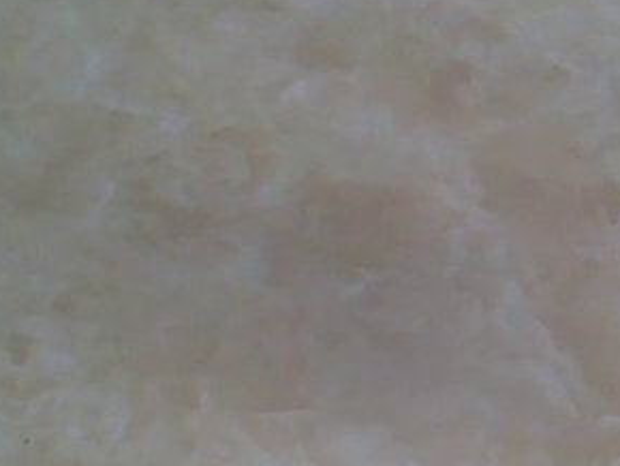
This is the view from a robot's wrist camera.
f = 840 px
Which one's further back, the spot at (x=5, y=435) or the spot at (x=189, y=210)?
spot at (x=189, y=210)

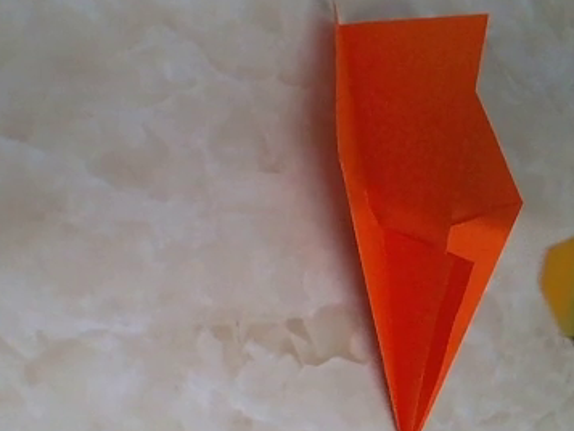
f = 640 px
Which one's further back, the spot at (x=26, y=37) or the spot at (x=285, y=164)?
spot at (x=285, y=164)

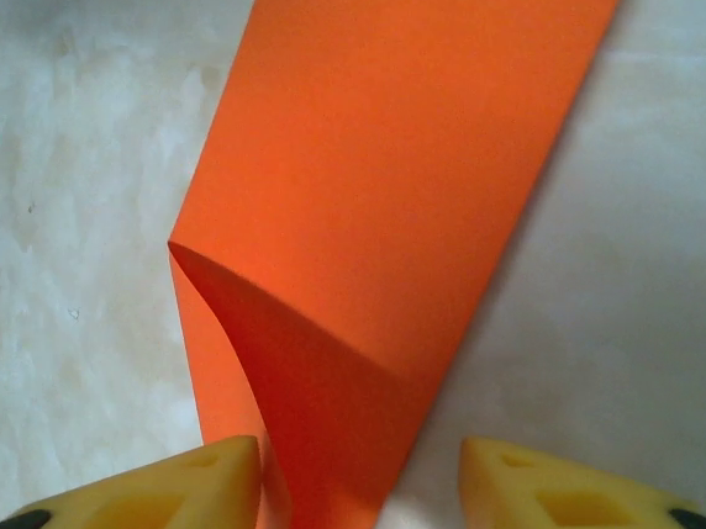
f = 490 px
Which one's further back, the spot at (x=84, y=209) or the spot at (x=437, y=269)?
spot at (x=84, y=209)

